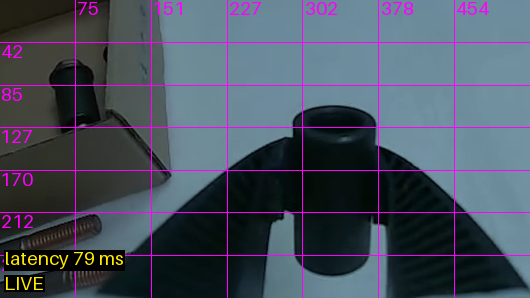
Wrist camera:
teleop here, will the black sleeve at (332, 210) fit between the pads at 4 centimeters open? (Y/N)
Y.
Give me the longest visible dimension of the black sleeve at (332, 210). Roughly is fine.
Around 4 centimeters.
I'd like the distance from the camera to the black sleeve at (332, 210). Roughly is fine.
Around 12 centimeters.
